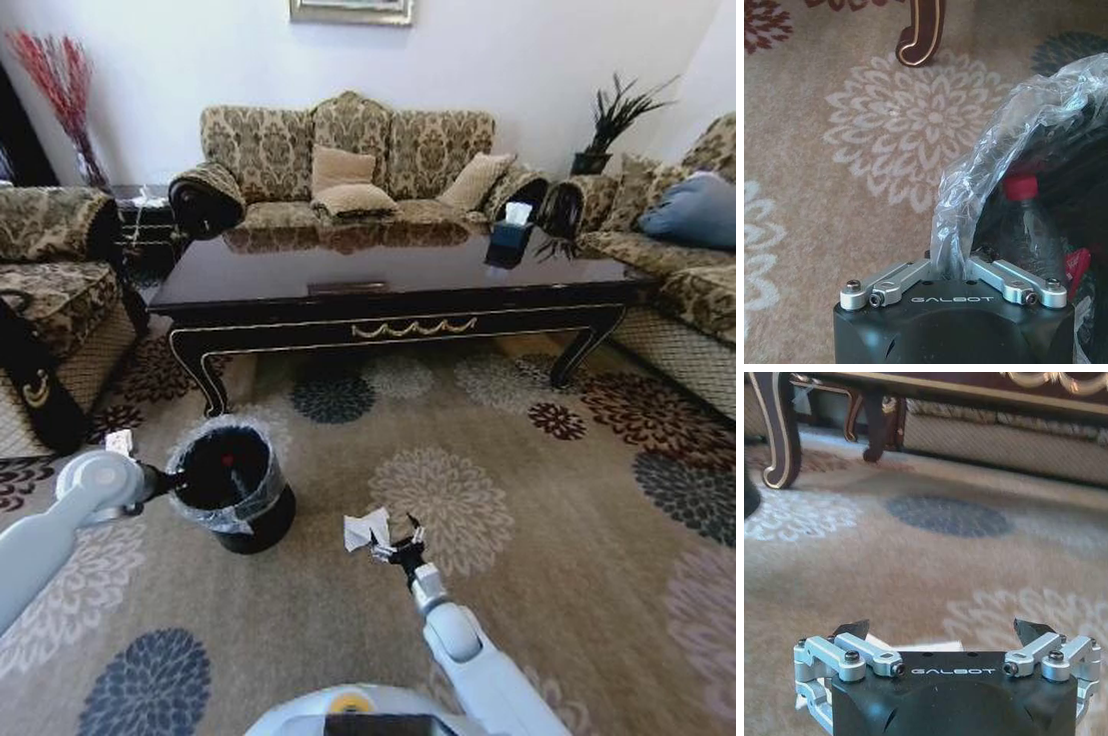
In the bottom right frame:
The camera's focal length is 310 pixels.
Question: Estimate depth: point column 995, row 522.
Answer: Roughly 86cm.

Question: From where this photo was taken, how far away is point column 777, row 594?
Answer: Roughly 41cm.

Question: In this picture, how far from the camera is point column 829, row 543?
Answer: Roughly 58cm.

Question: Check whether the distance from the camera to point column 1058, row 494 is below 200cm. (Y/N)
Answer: Y.

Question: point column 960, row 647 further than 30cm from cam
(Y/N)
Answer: Y.

